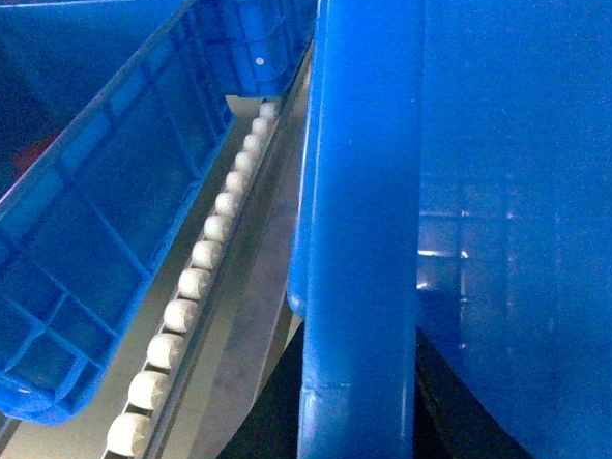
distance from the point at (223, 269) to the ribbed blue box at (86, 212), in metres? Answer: About 0.141 metres.
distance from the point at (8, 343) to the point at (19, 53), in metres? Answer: About 0.432 metres.
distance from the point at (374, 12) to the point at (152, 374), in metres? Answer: About 0.357 metres.
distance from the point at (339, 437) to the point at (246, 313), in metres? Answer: About 0.273 metres.
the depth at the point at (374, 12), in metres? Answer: About 0.075 metres.
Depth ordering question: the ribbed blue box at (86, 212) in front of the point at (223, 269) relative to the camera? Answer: Yes.
